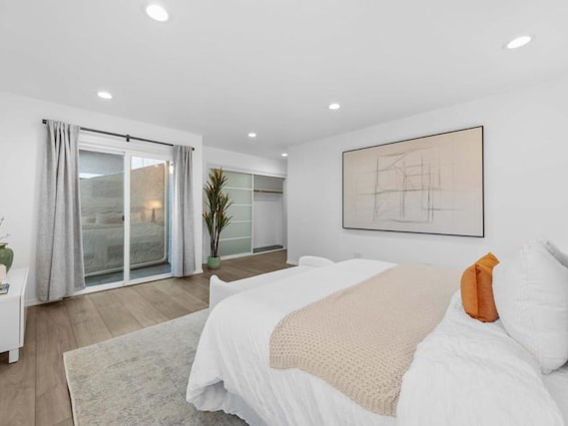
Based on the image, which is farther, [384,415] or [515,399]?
[384,415]

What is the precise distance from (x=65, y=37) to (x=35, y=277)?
8.94 feet

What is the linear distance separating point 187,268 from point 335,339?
145 inches

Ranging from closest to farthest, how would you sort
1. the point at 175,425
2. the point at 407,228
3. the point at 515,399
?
the point at 515,399, the point at 175,425, the point at 407,228

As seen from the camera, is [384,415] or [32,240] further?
[32,240]

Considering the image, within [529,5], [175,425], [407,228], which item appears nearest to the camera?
[175,425]

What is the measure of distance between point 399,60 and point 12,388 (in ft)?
12.4

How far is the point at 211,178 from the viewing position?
194 inches

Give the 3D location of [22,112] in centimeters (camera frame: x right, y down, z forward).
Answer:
(-304, -117, 290)

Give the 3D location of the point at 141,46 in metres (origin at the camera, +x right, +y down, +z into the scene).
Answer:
(-1.16, -1.35, 2.04)

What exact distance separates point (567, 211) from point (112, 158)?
5.50m

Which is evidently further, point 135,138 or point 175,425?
point 135,138

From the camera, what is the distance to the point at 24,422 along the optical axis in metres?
1.38

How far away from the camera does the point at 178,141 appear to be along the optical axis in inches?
166

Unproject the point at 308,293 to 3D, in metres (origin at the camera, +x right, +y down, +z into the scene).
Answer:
(0.15, 0.50, 1.55)

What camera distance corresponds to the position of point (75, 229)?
322 centimetres

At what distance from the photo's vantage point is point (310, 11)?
1.68 m

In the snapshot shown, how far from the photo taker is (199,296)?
3330 mm

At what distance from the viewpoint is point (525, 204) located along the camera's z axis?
275 centimetres

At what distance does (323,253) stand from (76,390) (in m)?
3.65

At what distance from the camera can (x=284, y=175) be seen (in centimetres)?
704

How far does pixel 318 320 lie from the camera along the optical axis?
1181 millimetres

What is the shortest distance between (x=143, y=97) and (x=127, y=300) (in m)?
2.50
